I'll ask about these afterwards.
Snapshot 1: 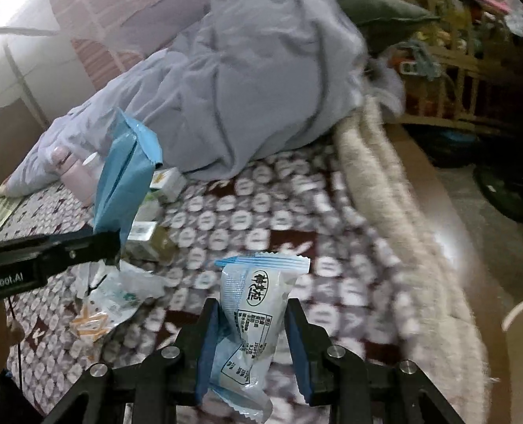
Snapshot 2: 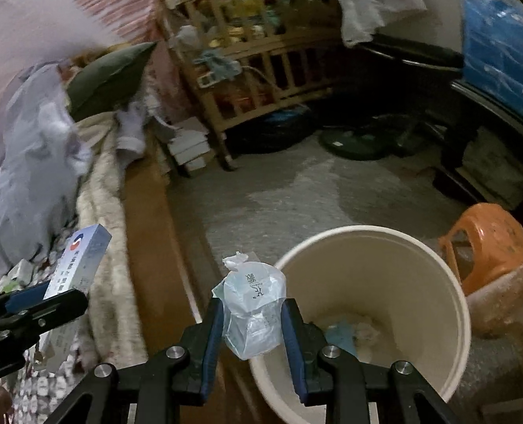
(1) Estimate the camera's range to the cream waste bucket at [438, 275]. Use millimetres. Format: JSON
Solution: {"estimate_mm": 242}
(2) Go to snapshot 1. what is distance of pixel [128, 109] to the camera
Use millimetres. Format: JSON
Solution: {"estimate_mm": 345}
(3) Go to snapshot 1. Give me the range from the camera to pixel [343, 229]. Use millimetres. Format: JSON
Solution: {"estimate_mm": 219}
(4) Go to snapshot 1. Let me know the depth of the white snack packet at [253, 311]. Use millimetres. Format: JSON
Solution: {"estimate_mm": 96}
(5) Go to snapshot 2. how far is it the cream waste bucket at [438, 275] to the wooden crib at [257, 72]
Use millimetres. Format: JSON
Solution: {"estimate_mm": 938}
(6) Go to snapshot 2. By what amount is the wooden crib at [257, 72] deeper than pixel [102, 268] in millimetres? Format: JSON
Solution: {"estimate_mm": 664}
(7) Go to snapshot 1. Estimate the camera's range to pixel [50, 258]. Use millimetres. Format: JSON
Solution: {"estimate_mm": 96}
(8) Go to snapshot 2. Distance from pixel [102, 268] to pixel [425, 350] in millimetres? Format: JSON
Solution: {"estimate_mm": 432}
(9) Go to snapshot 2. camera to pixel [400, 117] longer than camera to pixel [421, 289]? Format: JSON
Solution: {"estimate": true}
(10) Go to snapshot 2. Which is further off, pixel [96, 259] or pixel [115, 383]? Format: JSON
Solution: {"estimate": "pixel [96, 259]"}
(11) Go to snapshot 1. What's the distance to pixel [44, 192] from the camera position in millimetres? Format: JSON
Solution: {"estimate_mm": 714}
